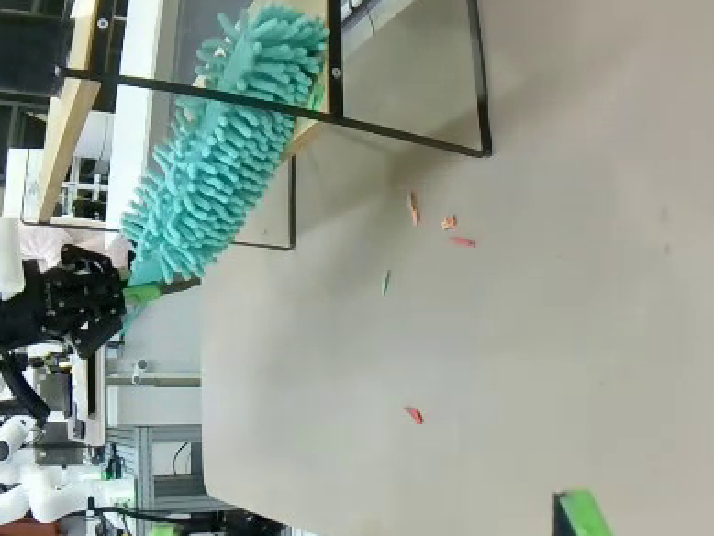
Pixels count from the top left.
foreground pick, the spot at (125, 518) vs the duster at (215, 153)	The duster at (215, 153)
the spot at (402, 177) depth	690 millimeters
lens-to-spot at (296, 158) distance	917 millimeters
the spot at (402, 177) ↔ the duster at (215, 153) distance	224 millimeters
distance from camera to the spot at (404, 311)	665 millimeters
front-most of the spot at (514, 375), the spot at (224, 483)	The spot at (514, 375)
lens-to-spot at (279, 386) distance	911 millimeters
